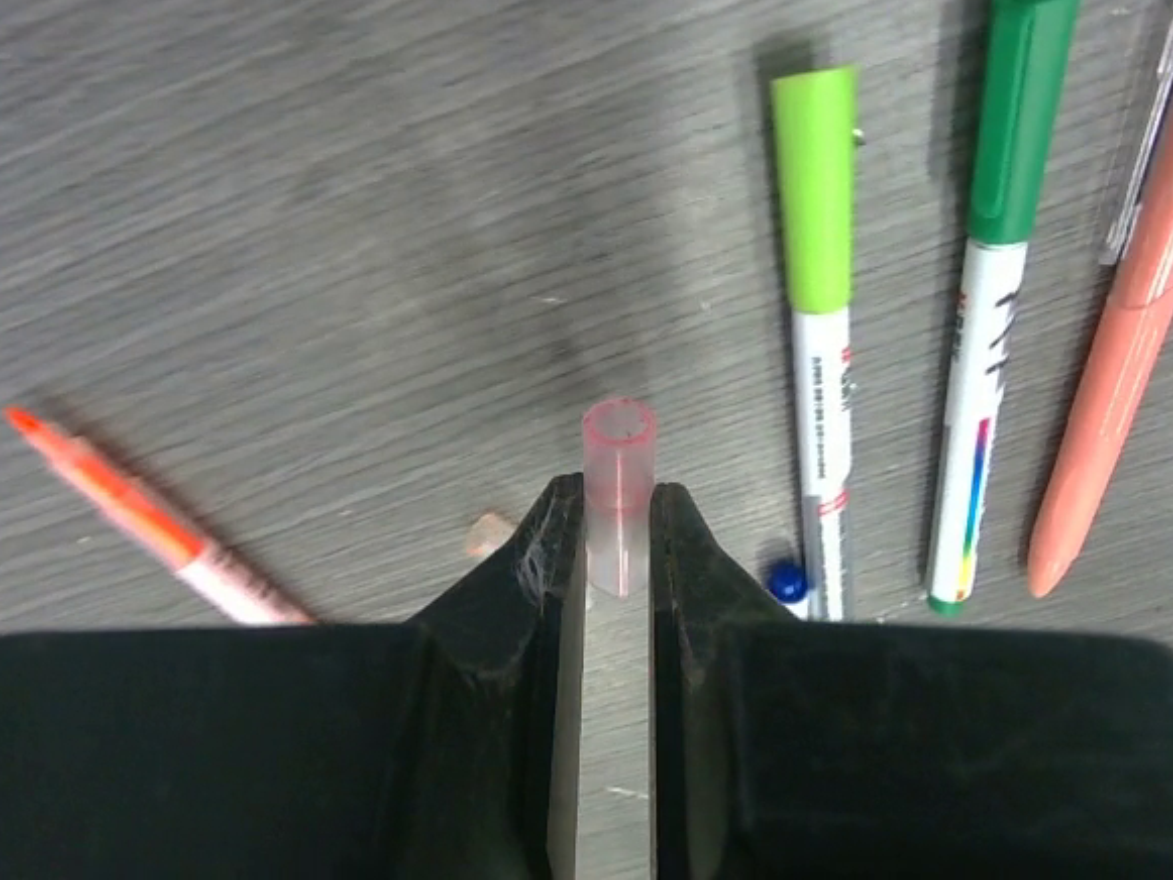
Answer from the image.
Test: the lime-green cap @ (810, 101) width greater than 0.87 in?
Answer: no
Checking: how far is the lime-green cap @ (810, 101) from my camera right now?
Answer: about 4.6 in
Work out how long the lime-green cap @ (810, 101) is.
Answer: about 1.6 in
